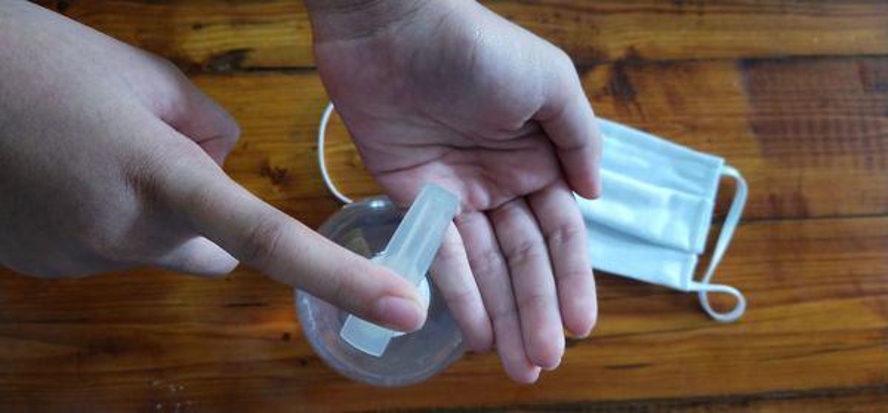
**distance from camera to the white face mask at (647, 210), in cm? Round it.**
77

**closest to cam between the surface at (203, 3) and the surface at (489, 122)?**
surface at (489, 122)

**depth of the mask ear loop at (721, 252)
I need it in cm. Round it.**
76

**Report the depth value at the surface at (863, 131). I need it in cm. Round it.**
79

